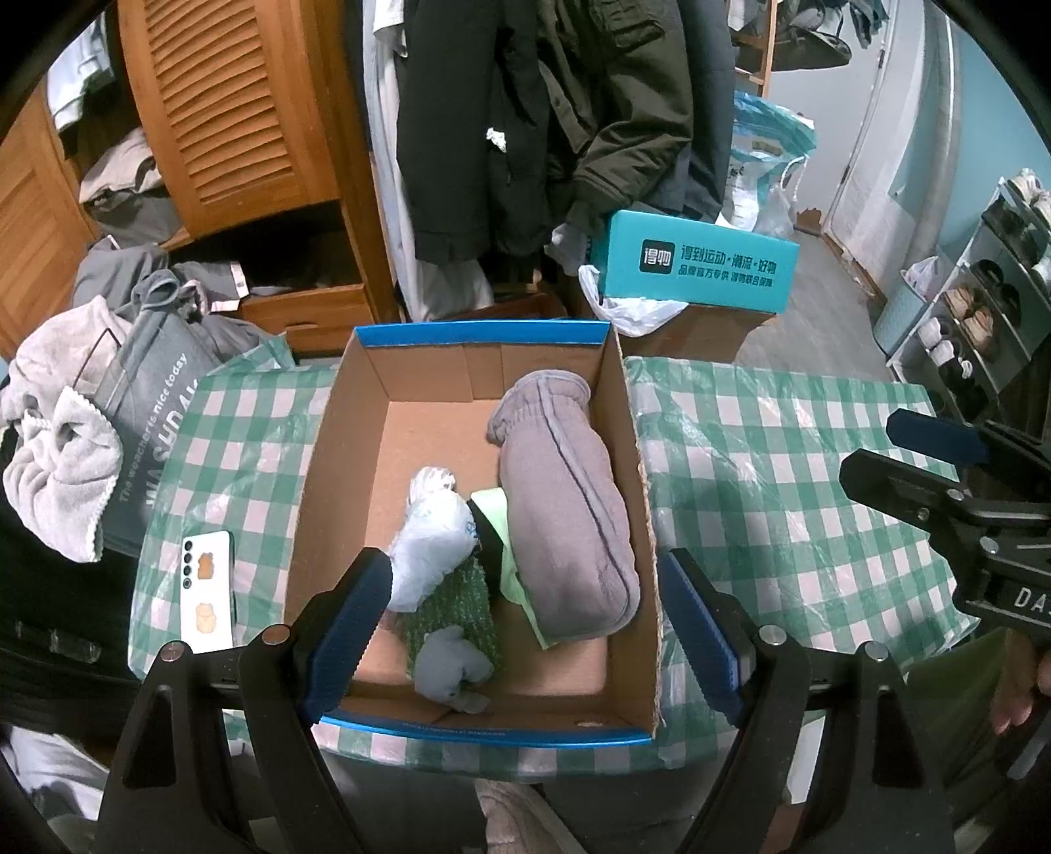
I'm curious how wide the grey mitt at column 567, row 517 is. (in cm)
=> 8.3 cm.
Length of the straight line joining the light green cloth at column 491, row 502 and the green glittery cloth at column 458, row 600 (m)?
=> 0.081 m.
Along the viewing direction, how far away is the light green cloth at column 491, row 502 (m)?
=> 0.311 m.
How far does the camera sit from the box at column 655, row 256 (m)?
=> 0.522 m.
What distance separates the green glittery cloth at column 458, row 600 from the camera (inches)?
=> 10.7 in.
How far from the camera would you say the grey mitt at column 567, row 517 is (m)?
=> 0.275 m.
